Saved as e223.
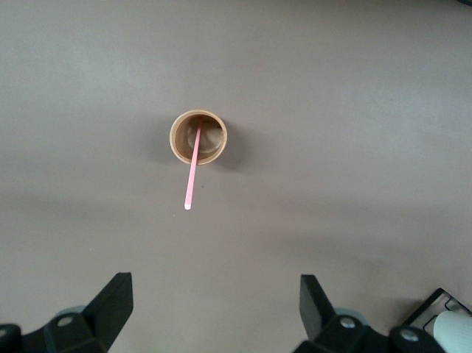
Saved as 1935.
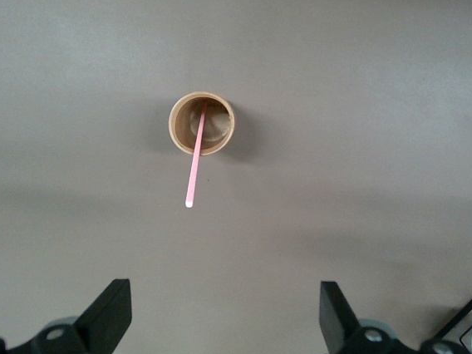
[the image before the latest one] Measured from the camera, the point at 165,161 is 543 millimetres away.
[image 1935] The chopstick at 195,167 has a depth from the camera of 380 millimetres.
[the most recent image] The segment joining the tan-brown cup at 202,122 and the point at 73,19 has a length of 270 millimetres.
